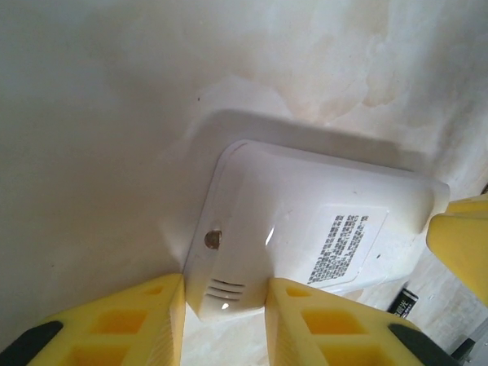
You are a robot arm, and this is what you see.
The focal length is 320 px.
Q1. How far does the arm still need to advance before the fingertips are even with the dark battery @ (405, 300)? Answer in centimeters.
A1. 8.8 centimeters in the pointing direction.

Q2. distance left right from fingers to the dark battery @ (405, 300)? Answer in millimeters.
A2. 124 millimeters to the right, more or less.

